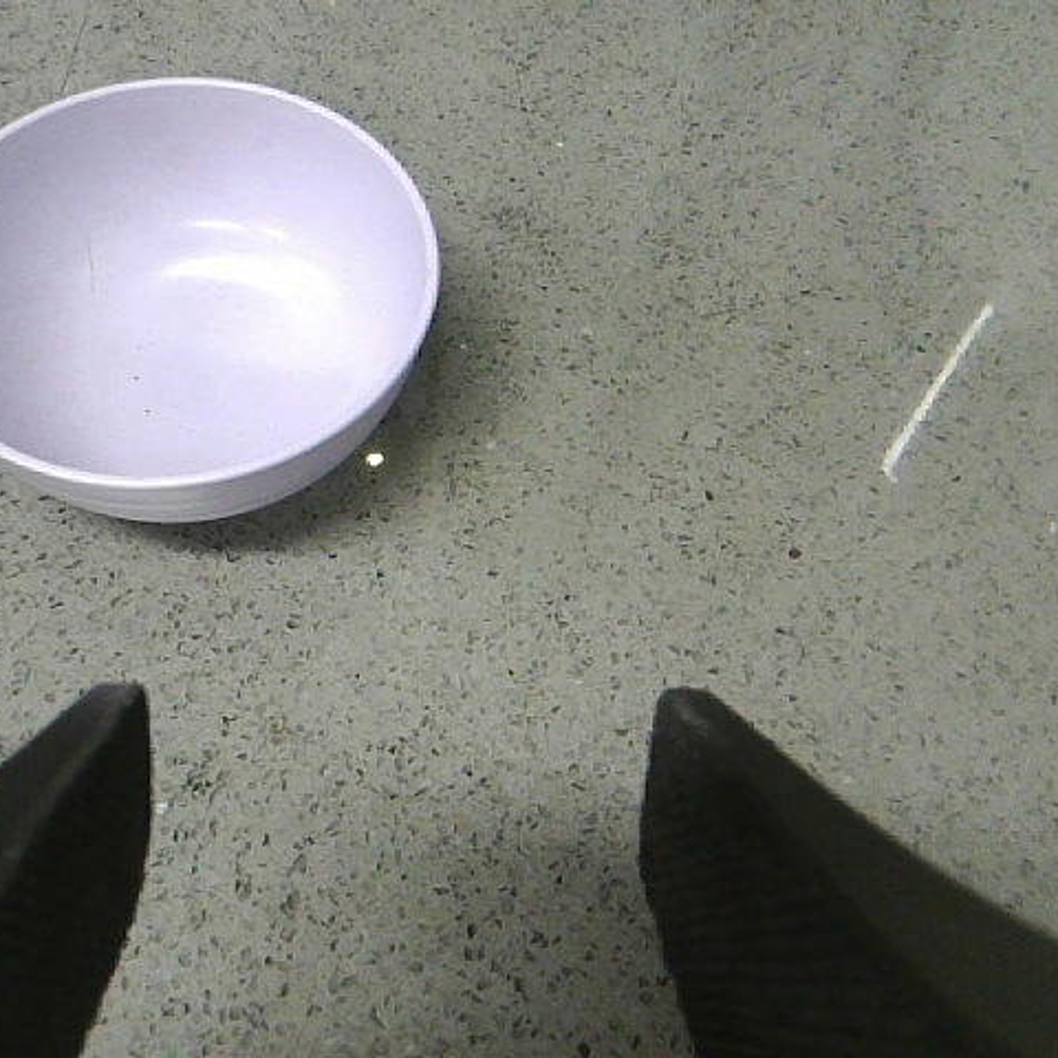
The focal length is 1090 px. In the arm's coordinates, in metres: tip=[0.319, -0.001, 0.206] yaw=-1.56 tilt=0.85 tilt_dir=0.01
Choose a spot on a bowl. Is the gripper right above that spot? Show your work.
Bowl: pixel (166, 292)
Spot straight below the gripper: (389, 924)
Error right in the image ~ -0.068 m
Error up in the image ~ 0.174 m
Image right, in the arm's axes = (cos(yaw), sin(yaw)) = (cos(-1.56), sin(-1.56)) = (0.011, -1.000)
Image up, in the arm's axes = (-sin(yaw), cos(yaw)) = (1.000, 0.011)
Move = error right * image right + error up * image up = -0.068 * (0.011, -1.000) + 0.174 * (1.000, 0.011) = (0.173, 0.070) m
Goal = tip + move = (0.319, -0.001) + (0.173, 0.070) = (0.492, 0.069) m
Distance to move = sqrt(0.173**2 + 0.070**2) = 0.187 m
Lined up (within 0.02 m)? 0.187 >= 0.02, so no
